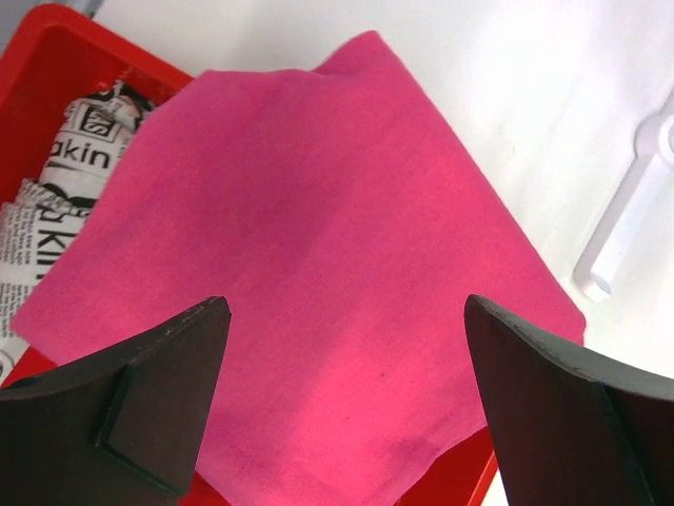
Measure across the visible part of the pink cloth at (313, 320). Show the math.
Real size ≈ 27.0 cm
Edge pixels: (146, 123), (432, 460)
Size in the image = √((432 - 146)² + (460 - 123)²) = 442 px
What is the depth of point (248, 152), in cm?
21.1
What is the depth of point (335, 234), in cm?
23.4
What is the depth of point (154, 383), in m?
0.09
